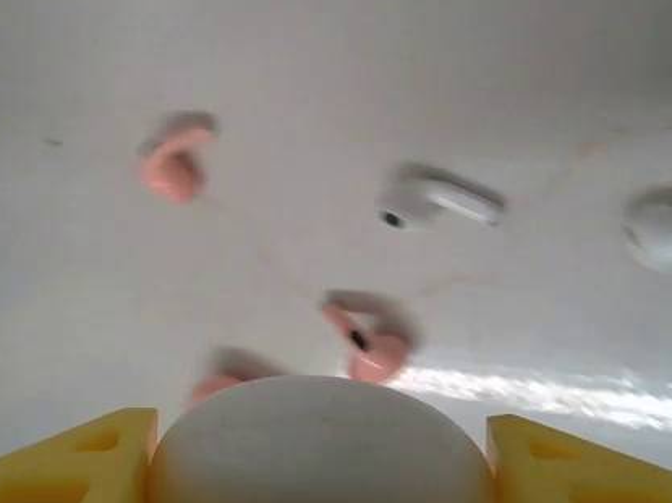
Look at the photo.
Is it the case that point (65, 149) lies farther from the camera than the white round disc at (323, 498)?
Yes
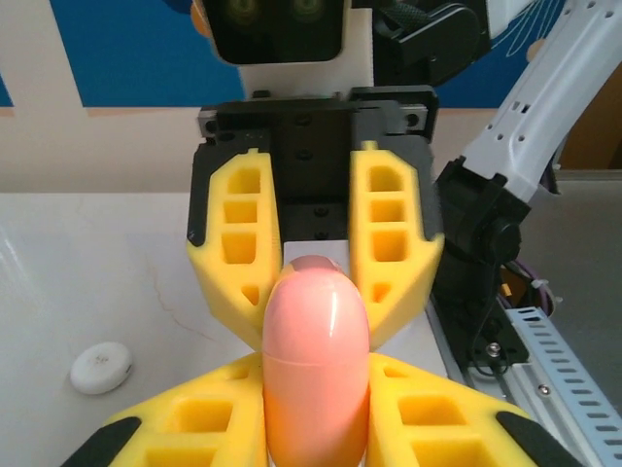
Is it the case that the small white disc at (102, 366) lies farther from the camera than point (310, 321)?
Yes
